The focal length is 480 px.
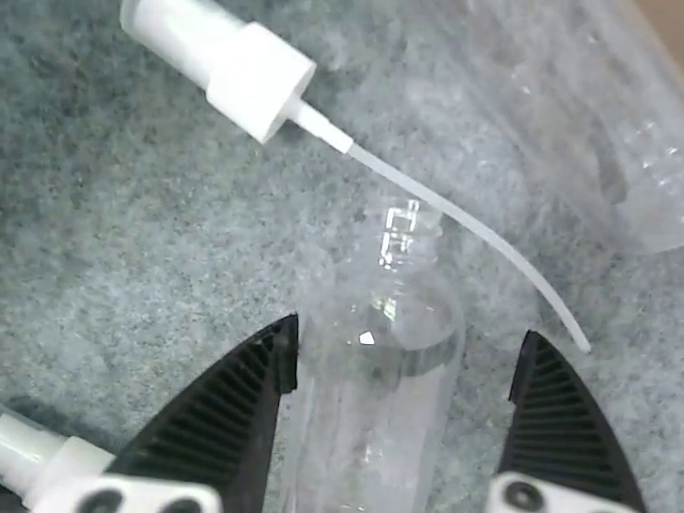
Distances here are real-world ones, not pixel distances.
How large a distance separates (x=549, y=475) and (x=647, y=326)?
0.101 metres

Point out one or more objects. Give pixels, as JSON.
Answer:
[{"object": "uncapped clear bottle", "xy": [389, 373]}]

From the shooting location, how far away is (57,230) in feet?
0.471

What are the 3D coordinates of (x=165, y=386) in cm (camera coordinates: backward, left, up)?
(-15.8, 5.6, -4.3)

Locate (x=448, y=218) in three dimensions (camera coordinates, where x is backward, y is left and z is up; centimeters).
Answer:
(-14.6, -3.3, 1.1)

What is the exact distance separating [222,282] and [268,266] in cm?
1.5

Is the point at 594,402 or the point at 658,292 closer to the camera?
the point at 594,402

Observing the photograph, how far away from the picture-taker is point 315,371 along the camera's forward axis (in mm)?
144

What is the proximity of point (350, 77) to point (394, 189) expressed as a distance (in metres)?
0.034

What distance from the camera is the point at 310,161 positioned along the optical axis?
14.1cm

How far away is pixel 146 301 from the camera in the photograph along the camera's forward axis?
5.93 inches

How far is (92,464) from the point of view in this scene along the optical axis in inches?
5.70

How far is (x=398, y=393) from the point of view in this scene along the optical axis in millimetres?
158

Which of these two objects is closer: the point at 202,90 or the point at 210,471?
the point at 210,471

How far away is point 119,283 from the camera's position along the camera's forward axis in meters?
0.149

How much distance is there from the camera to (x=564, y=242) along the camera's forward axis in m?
0.149

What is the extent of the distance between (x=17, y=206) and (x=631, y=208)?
181mm

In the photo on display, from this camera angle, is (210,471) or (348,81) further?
(348,81)
